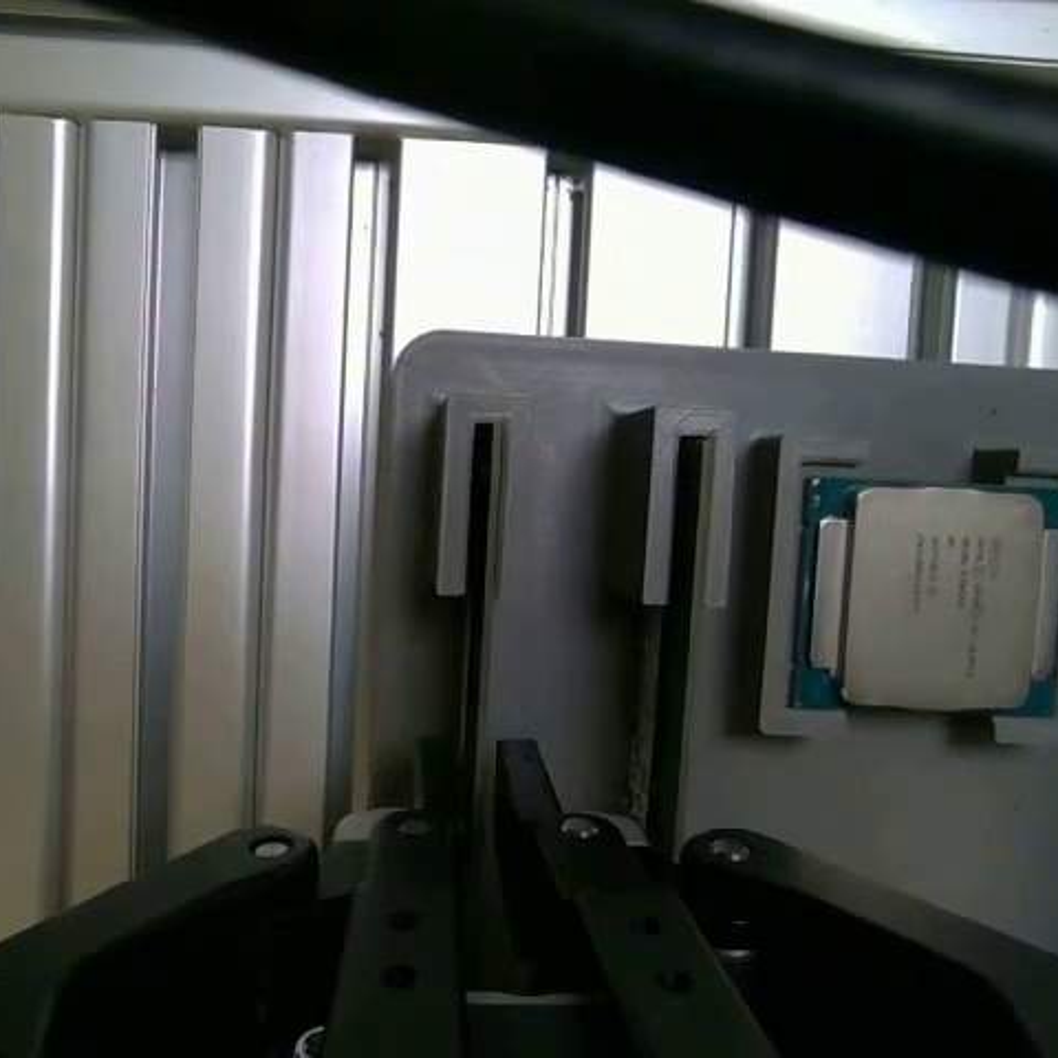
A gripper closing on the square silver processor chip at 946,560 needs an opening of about 4cm.
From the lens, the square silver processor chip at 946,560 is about 16cm away.
